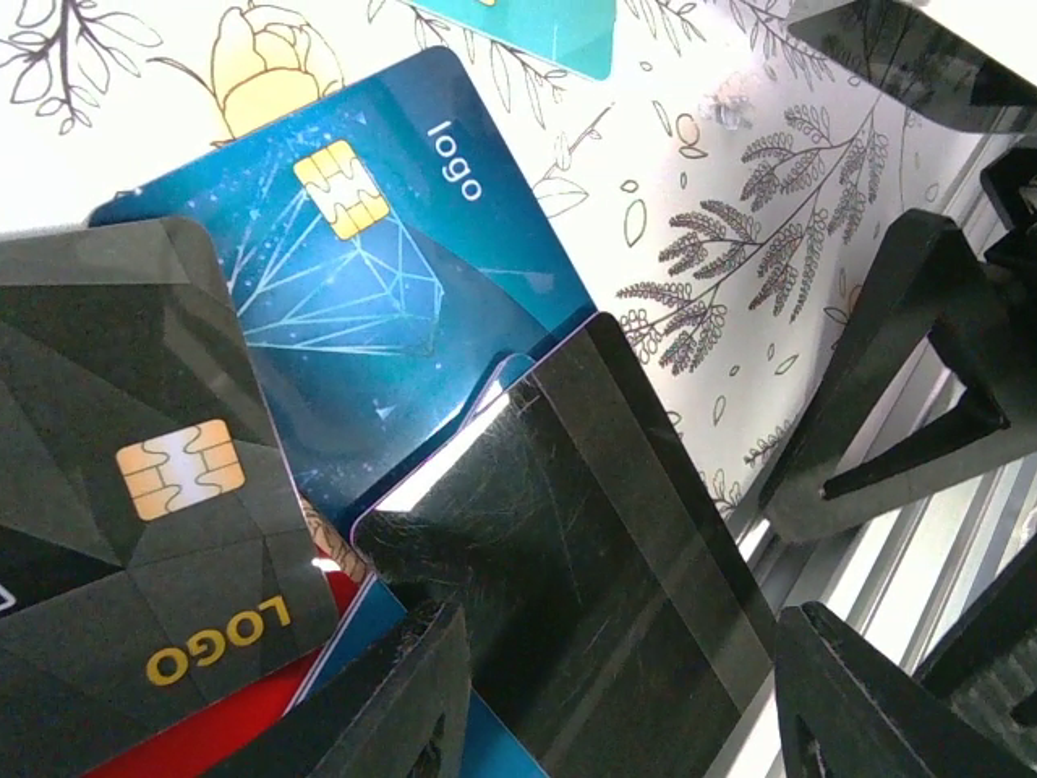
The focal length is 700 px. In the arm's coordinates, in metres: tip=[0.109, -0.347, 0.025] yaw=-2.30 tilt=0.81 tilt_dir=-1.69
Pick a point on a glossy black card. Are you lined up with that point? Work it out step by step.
Glossy black card: at (585, 519)
Spot straight below the gripper: (538, 605)
Offset right in the picture: about 0.009 m
Offset up in the picture: about 0.012 m
Picture right, in the arm's axes = (cos(yaw), sin(yaw)) = (cos(-2.30), sin(-2.30)) = (-0.666, -0.746)
Picture up, in the arm's axes = (-sin(yaw), cos(yaw)) = (0.746, -0.666)
Move = offset right * picture right + offset up * picture up = 0.009 * (-0.666, -0.746) + 0.012 * (0.746, -0.666) = (0.003, -0.015) m
New position = tip + move = (0.109, -0.347) + (0.003, -0.015) = (0.112, -0.362) m
Length of the move = sqrt(0.003^2 + (-0.015)^2) = 0.015 m
Lined up (within 0.02 m)? 0.015 < 0.02, so yes
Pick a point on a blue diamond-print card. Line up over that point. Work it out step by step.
Blue diamond-print card: at (360, 276)
Spot straight below the gripper: (538, 605)
Offset right in the picture: about -0.028 m
Offset up in the picture: about 0.050 m
Picture right, in the arm's axes = (cos(yaw), sin(yaw)) = (cos(-2.30), sin(-2.30)) = (-0.666, -0.746)
Picture up, in the arm's axes = (-sin(yaw), cos(yaw)) = (0.746, -0.666)
Move = offset right * picture right + offset up * picture up = -0.028 * (-0.666, -0.746) + 0.050 * (0.746, -0.666) = (0.056, -0.012) m
New position = tip + move = (0.109, -0.347) + (0.056, -0.012) = (0.165, -0.359) m
Length of the move = sqrt(0.056^2 + (-0.012)^2) = 0.057 m
Lined up already (within 0.02 m)? 0.057 >= 0.02, so no
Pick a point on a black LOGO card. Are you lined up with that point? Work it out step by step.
Black LOGO card: at (99, 487)
Spot straight below the gripper: (538, 605)
Offset right in the picture: about -0.057 m
Offset up in the picture: about 0.024 m
Picture right, in the arm's axes = (cos(yaw), sin(yaw)) = (cos(-2.30), sin(-2.30)) = (-0.666, -0.746)
Picture up, in the arm's axes = (-sin(yaw), cos(yaw)) = (0.746, -0.666)
Move = offset right * picture right + offset up * picture up = -0.057 * (-0.666, -0.746) + 0.024 * (0.746, -0.666) = (0.056, 0.027) m
New position = tip + move = (0.109, -0.347) + (0.056, 0.027) = (0.165, -0.320) m
Length of the move = sqrt(0.056^2 + 0.027^2) = 0.062 m
Lined up (within 0.02 m)? 0.062 >= 0.02, so no
